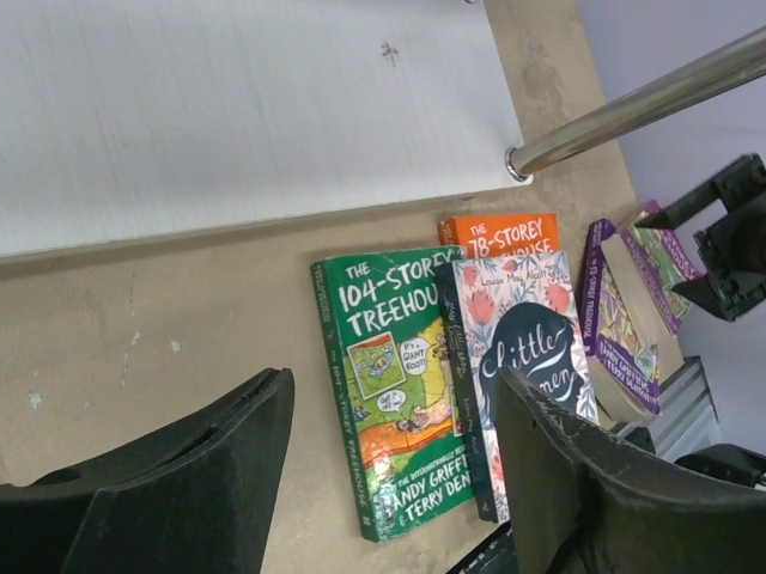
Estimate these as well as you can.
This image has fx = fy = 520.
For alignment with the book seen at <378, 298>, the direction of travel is left.
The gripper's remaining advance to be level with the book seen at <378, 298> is 16.6 centimetres.
